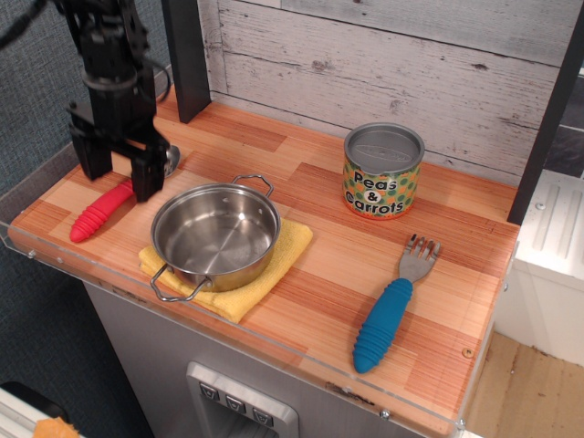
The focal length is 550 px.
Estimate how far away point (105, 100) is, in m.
0.427
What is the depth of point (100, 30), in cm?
40.3
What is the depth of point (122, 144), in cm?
46.5
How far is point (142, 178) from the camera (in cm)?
45.5
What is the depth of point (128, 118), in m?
0.443
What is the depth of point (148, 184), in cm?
46.0
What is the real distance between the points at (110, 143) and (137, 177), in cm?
3.8
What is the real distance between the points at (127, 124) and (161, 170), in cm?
4.5
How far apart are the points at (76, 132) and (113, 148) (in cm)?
3.4
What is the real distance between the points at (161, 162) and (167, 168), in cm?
0.8
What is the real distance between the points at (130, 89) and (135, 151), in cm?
5.3
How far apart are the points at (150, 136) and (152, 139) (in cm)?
0.4
